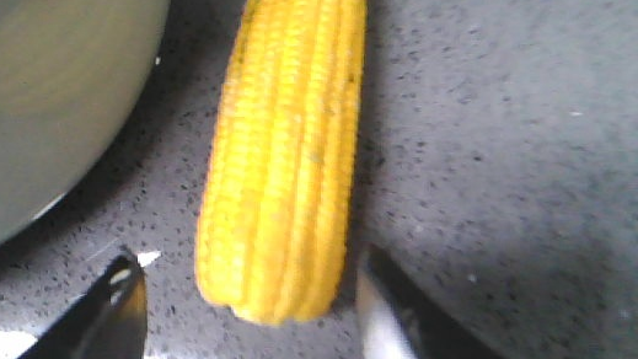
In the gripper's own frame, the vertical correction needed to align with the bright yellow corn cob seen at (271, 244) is 2.7 centimeters down.
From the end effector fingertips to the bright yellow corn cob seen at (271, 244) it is 6.7 centimeters.
